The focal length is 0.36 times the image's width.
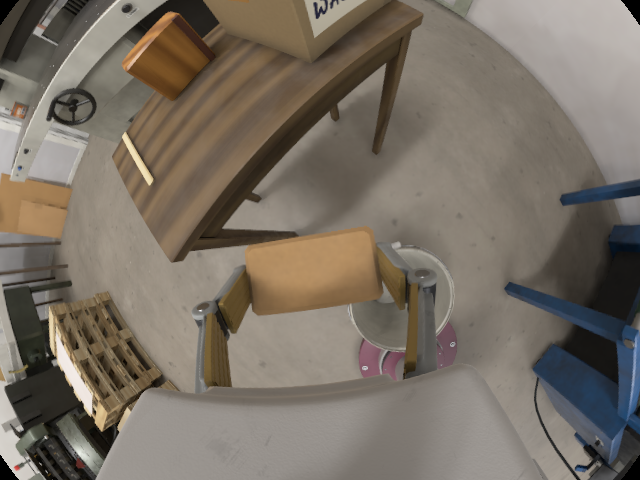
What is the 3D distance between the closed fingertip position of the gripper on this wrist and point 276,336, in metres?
1.017

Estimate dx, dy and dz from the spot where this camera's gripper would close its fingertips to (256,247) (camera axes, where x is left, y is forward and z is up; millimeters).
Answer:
(43, 1, 21)

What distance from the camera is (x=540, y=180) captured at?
0.827 meters

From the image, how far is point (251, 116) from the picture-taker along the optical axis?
27.2cm

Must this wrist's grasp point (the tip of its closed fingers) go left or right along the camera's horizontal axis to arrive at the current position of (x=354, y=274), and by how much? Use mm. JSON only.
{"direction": "right", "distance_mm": 30}

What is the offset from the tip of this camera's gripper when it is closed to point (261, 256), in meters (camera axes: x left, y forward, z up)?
(0.038, -0.001, 0.014)

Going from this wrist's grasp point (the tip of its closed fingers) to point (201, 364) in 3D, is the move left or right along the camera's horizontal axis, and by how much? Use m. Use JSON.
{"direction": "left", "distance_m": 0.044}

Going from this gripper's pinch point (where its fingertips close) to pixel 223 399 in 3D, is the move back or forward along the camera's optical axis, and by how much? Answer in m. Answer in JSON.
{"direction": "back", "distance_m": 0.125}

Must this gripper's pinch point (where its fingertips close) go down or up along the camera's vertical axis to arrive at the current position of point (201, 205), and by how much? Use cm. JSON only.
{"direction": "up", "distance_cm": 7.3}

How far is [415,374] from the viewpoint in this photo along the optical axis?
0.067 metres

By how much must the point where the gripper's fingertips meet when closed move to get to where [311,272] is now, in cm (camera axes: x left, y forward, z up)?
(0.1, -0.5, 0.3)

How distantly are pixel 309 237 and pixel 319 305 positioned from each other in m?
0.050

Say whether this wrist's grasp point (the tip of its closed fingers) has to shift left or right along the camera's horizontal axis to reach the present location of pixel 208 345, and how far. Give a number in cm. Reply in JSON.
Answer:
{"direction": "left", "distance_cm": 4.6}

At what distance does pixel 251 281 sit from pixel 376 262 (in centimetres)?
9.3

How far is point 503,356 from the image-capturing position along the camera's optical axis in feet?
2.888

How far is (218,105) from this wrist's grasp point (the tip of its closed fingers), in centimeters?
28.8

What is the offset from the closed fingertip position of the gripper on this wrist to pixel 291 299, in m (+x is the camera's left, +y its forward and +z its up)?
(0.015, -0.007, -0.016)

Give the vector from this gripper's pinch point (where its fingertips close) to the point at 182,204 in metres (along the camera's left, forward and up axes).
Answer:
(0.192, 0.120, 0.077)

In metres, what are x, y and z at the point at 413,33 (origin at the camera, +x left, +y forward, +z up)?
(-0.551, 0.903, 1.216)

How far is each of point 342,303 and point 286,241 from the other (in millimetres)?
61
